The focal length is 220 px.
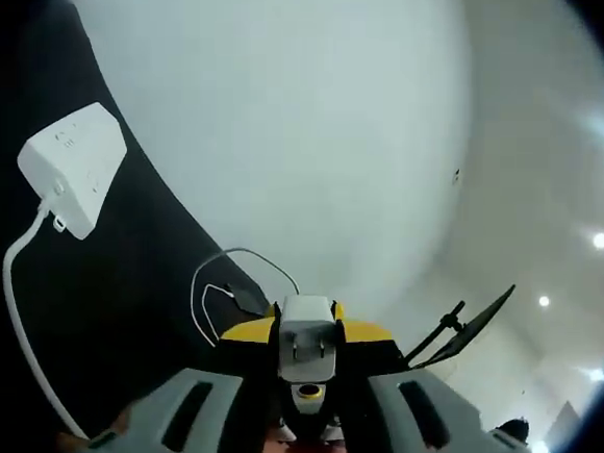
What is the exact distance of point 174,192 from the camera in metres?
0.51

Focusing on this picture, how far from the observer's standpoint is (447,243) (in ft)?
6.32

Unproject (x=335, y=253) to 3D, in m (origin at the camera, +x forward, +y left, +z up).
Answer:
(1.023, -0.159, -0.127)

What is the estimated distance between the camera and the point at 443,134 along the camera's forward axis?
3.256 feet

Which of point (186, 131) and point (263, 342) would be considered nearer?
point (263, 342)

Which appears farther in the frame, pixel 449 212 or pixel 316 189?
pixel 449 212

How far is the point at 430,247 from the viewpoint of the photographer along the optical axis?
5.764 feet

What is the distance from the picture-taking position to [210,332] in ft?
0.89

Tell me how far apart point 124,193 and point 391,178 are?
98.4 centimetres

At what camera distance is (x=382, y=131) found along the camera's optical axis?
760 mm

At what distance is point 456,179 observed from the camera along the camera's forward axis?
1.38 m

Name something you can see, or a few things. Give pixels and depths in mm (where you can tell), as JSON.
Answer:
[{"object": "dark worktop", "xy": [123, 304], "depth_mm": 139}, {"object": "thin white cable", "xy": [217, 287]}, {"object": "black stand", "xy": [464, 328]}, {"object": "white power strip", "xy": [72, 166]}, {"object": "white charger", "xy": [307, 337], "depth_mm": 102}]

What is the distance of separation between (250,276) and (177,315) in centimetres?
61.4

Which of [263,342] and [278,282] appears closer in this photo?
[263,342]

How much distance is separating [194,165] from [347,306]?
132.9 centimetres

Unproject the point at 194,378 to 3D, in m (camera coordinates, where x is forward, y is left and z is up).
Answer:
(0.054, 0.036, -0.051)

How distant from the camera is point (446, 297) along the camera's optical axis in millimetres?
1859

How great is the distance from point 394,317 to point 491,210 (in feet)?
4.57
